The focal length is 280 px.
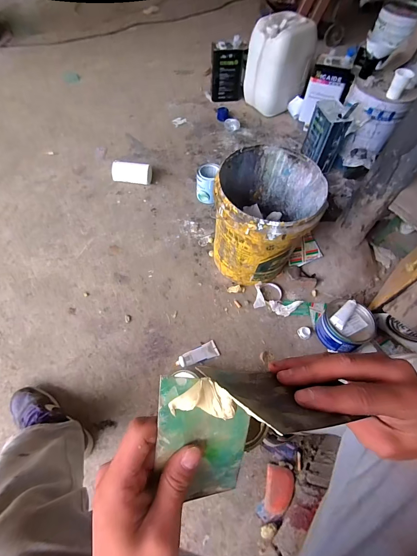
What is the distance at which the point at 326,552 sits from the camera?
1.210 feet

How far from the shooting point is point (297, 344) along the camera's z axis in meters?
0.909

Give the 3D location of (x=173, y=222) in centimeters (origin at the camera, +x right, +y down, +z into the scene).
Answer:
(-14.6, -23.2, 115.5)

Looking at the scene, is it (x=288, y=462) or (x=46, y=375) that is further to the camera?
(x=46, y=375)

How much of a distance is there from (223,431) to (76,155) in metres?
1.509

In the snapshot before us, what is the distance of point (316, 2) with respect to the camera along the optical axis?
1855 mm

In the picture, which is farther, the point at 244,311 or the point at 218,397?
the point at 244,311

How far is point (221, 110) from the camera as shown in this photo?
1.500m

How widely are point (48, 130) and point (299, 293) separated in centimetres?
152.0

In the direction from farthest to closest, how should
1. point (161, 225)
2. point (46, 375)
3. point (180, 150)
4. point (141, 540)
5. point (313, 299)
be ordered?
point (180, 150), point (161, 225), point (313, 299), point (46, 375), point (141, 540)

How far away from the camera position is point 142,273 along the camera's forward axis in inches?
40.11

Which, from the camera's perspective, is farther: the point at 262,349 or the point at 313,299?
the point at 313,299

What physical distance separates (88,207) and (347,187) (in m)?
1.097

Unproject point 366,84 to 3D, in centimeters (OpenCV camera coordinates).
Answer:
(64.1, -78.4, 113.4)

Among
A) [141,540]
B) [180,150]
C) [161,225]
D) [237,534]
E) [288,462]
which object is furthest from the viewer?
[180,150]

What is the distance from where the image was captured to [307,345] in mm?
904

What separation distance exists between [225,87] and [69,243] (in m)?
1.214

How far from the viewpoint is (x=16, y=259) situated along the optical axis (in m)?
1.037

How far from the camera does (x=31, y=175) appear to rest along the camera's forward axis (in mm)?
1297

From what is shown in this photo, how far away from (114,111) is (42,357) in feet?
4.398

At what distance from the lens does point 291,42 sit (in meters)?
1.253

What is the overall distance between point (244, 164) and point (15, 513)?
90.1 cm

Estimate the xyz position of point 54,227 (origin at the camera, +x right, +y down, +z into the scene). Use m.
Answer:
(-0.616, -0.201, 1.115)
